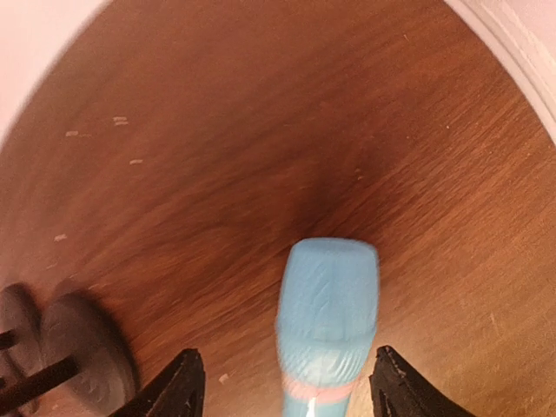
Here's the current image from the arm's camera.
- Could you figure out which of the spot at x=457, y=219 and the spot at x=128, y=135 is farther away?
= spot at x=128, y=135
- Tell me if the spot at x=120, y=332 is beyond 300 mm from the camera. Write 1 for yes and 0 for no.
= 0
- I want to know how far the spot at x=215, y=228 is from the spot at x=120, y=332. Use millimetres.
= 118
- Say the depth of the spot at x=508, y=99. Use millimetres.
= 129
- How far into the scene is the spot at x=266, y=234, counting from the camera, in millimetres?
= 159
